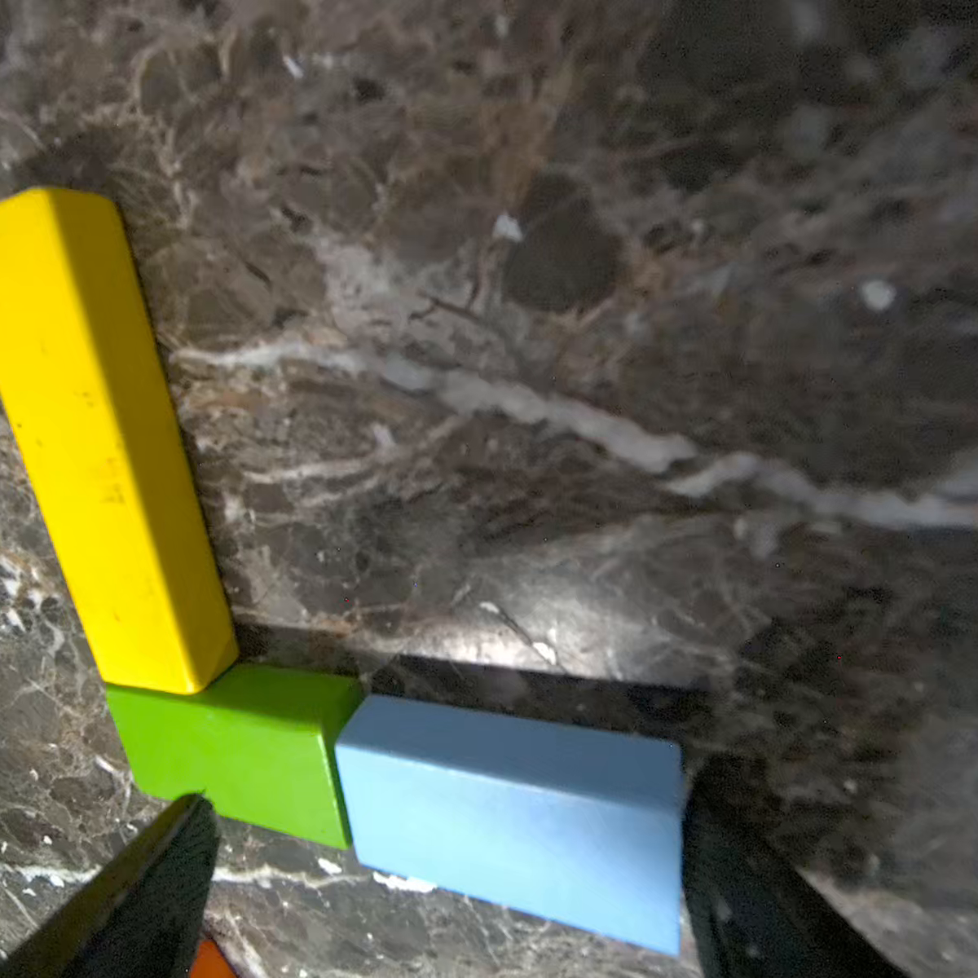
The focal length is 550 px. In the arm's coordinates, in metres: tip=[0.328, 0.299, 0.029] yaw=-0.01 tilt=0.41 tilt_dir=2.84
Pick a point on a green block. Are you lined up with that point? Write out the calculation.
Green block: at (236, 742)
Going straight down, the gripper lands at: (447, 812)
Error right in the image ≈ -0.045 m
Error up in the image ≈ 0.001 m
Image right, in the arm's axes = (cos(yaw), sin(yaw)) = (cos(-0.01), sin(-0.01)) = (1.000, -0.010)
Image up, in the arm's axes = (-sin(yaw), cos(yaw)) = (0.010, 1.000)
Move = error right * image right + error up * image up = -0.045 * (1.000, -0.010) + 0.001 * (0.010, 1.000) = (-0.045, 0.001) m
New position = tip + move = (0.328, 0.299) + (-0.045, 0.001) = (0.283, 0.300) m
Length of the move = sqrt((-0.045)^2 + 0.001^2) = 0.045 m
Lined up (within 0.02 m)? 0.045 >= 0.02, so no
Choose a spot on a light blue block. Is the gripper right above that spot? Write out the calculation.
Light blue block: at (525, 812)
Going straight down, the gripper lands at: (447, 812)
Error right in the image ≈ 0.013 m
Error up in the image ≈ 0.006 m
Image right, in the arm's axes = (cos(yaw), sin(yaw)) = (cos(-0.01), sin(-0.01)) = (1.000, -0.010)
Image up, in the arm's axes = (-sin(yaw), cos(yaw)) = (0.010, 1.000)
Move = error right * image right + error up * image up = 0.013 * (1.000, -0.010) + 0.006 * (0.010, 1.000) = (0.013, 0.006) m
New position = tip + move = (0.328, 0.299) + (0.013, 0.006) = (0.341, 0.305) m
Length of the move = sqrt(0.013^2 + 0.006^2) = 0.014 m
Lined up (within 0.02 m)? 0.014 < 0.02, so yes
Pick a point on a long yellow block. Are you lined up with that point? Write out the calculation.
Long yellow block: at (41, 256)
Going straight down, the gripper lands at: (447, 812)
Error right in the image ≈ -0.072 m
Error up in the image ≈ 0.084 m
Image right, in the arm's axes = (cos(yaw), sin(yaw)) = (cos(-0.01), sin(-0.01)) = (1.000, -0.010)
Image up, in the arm's axes = (-sin(yaw), cos(yaw)) = (0.010, 1.000)
Move = error right * image right + error up * image up = -0.072 * (1.000, -0.010) + 0.084 * (0.010, 1.000) = (-0.071, 0.085) m
New position = tip + move = (0.328, 0.299) + (-0.071, 0.085) = (0.257, 0.384) m
Length of the move = sqrt((-0.071)^2 + 0.085^2) = 0.111 m
Lined up (within 0.02 m)? 0.111 >= 0.02, so no
